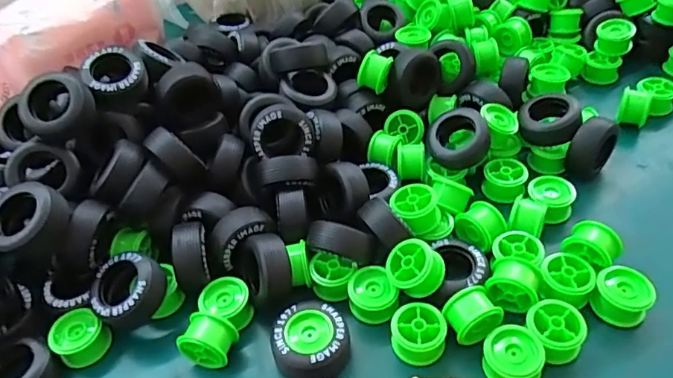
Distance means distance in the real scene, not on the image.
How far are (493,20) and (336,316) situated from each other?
1.194 feet

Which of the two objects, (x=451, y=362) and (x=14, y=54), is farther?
(x=14, y=54)

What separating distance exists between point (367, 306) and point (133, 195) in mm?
181

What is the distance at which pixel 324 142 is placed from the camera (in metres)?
0.42

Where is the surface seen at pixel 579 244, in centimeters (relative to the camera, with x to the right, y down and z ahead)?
(16.4, 3.7, 35.7)

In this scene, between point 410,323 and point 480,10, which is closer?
point 410,323

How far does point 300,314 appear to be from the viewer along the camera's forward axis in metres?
0.34

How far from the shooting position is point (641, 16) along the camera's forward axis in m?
0.54

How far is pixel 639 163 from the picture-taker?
1.489ft

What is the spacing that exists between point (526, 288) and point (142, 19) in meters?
0.53

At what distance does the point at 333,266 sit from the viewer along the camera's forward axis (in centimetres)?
37.0

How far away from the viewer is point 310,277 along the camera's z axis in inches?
14.36

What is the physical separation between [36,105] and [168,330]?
196 millimetres

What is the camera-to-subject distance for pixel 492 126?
43.8cm

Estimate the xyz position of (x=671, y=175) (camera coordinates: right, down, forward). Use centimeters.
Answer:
(27.4, -1.1, 43.2)

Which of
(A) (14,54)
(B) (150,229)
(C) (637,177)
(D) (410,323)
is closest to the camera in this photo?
(D) (410,323)

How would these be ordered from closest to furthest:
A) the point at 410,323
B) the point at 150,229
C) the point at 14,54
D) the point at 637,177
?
the point at 410,323
the point at 150,229
the point at 637,177
the point at 14,54

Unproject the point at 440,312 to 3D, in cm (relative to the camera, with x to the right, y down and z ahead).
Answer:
(6.6, 7.8, 33.7)

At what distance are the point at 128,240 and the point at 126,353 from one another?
0.08 m

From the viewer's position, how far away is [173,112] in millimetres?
419

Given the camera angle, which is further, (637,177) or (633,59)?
(633,59)

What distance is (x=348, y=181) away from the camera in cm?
39.8
